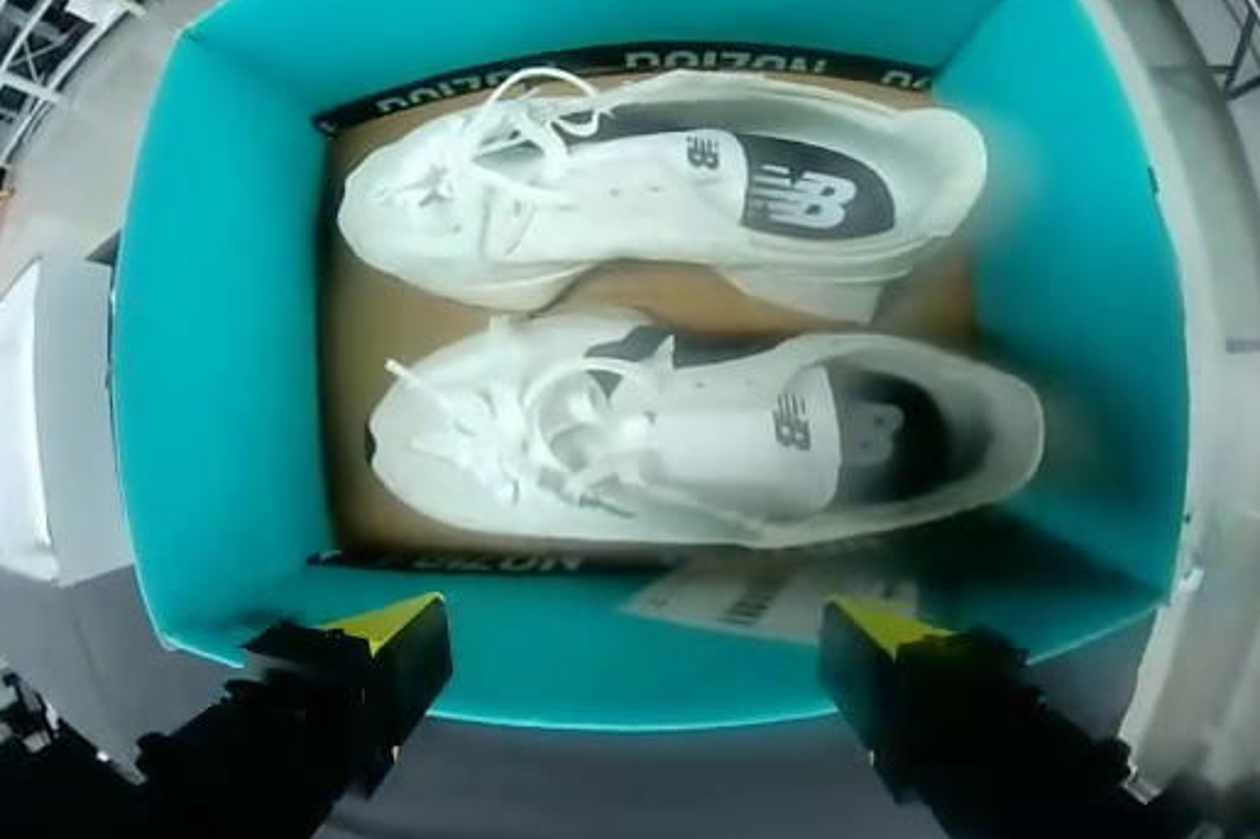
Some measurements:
<question>The white tongue seen at (759,451) — how wide is it in reality?
[a] 6 millimetres
[b] 45 millimetres
[c] 23 millimetres
[d] 11 millimetres</question>
<answer>[b]</answer>
<question>Give me the longest visible dimension of the white tongue seen at (759,451).
[a] 108 millimetres
[b] 68 millimetres
[c] 174 millimetres
[d] 42 millimetres</question>
<answer>[b]</answer>
<question>For the white tongue seen at (759,451) and the shoe seen at (808,192), which is farther from the camera?
[a] the shoe
[b] the white tongue</question>
<answer>[a]</answer>
